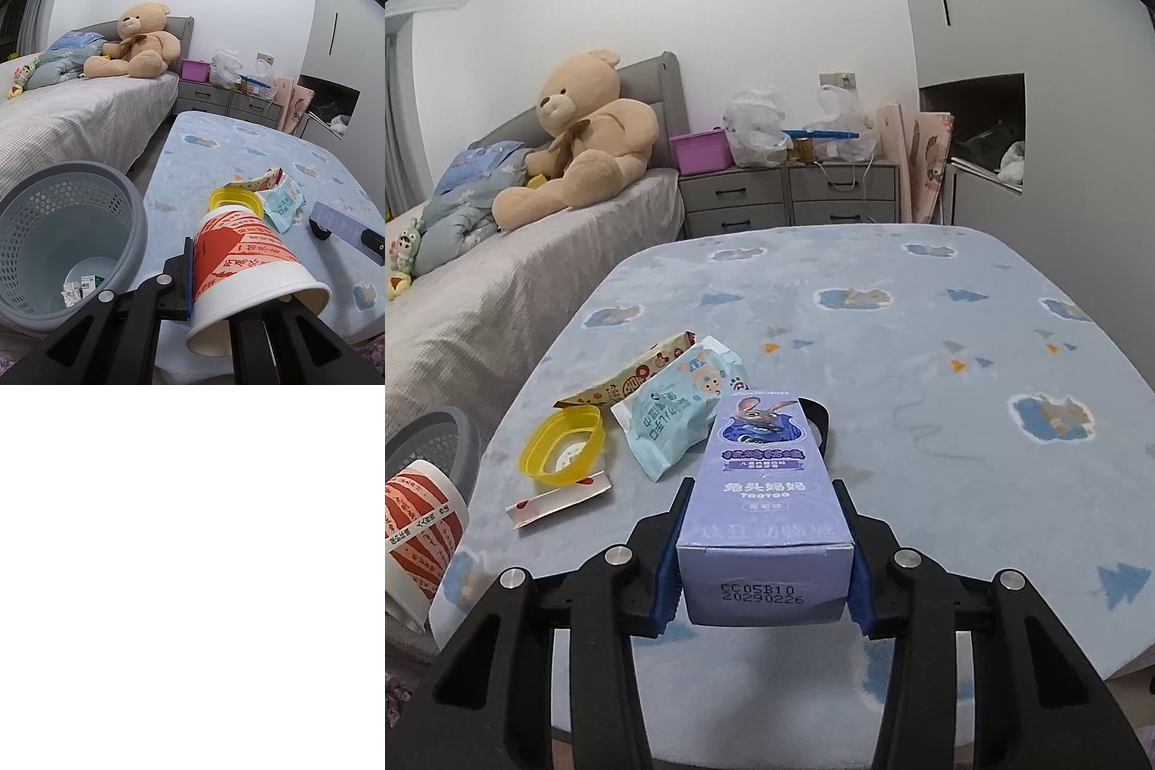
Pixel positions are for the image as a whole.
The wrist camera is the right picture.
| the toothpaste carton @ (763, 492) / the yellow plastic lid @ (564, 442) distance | 23.1 cm |
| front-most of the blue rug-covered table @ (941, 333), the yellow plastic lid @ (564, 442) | the yellow plastic lid |
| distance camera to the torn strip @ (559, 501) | 21.0 cm |
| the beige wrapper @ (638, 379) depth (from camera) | 27.0 cm |
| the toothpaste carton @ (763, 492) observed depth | 10.0 cm |
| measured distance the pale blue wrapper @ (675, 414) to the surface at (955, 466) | 19.2 cm |
